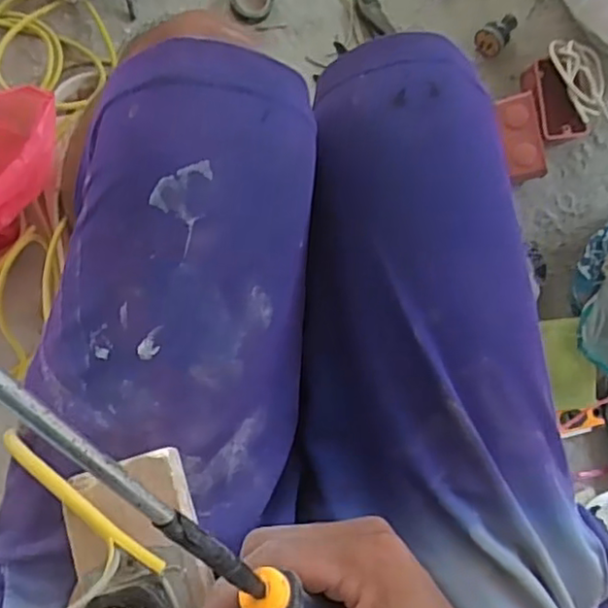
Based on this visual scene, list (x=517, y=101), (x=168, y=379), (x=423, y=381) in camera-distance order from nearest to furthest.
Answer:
1. (x=168, y=379)
2. (x=423, y=381)
3. (x=517, y=101)

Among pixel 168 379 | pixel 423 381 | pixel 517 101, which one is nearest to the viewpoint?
pixel 168 379

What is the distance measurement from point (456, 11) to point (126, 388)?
0.74m

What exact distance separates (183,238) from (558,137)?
0.67m

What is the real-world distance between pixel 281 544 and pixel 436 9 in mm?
764

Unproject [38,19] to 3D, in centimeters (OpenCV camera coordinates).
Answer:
(-30.5, -32.6, 74.0)

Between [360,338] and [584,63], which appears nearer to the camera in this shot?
[360,338]

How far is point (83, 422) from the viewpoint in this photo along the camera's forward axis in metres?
0.28

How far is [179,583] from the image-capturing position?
0.832 ft

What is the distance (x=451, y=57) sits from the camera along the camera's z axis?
1.103 feet

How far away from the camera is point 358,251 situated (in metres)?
0.33

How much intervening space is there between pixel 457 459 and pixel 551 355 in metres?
0.54

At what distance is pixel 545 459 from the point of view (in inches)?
13.00

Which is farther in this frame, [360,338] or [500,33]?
[500,33]

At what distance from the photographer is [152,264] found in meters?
0.28

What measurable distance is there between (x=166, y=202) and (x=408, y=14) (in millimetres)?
661

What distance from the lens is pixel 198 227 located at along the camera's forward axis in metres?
0.28

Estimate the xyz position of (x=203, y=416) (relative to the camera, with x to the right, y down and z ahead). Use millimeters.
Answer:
(-45, 50, 287)

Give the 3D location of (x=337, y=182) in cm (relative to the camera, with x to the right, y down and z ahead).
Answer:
(1.7, -6.1, 32.9)

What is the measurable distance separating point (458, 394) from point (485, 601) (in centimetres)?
10.2

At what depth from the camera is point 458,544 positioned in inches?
12.39

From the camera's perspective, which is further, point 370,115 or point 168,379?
point 370,115

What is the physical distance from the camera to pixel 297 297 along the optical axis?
0.33 metres
